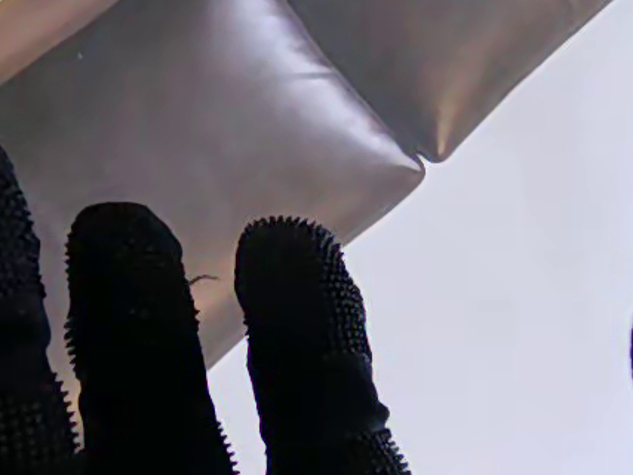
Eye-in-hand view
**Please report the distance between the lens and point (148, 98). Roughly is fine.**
about 43 centimeters

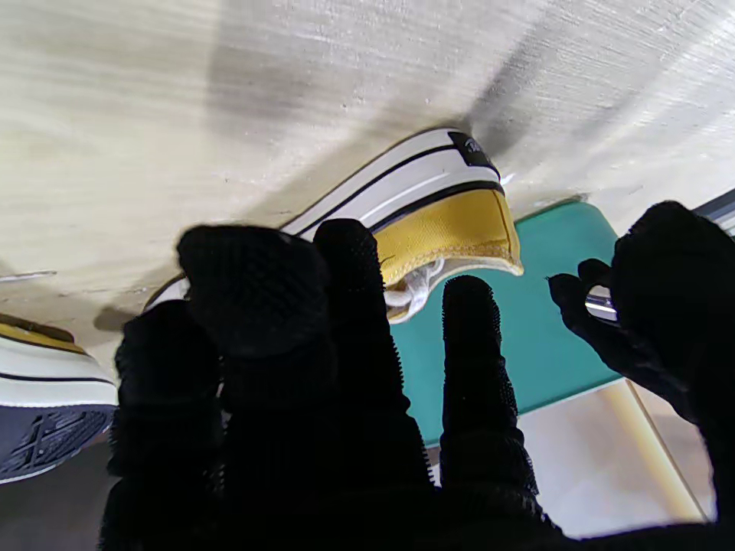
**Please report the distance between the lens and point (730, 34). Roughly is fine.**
about 21 centimeters

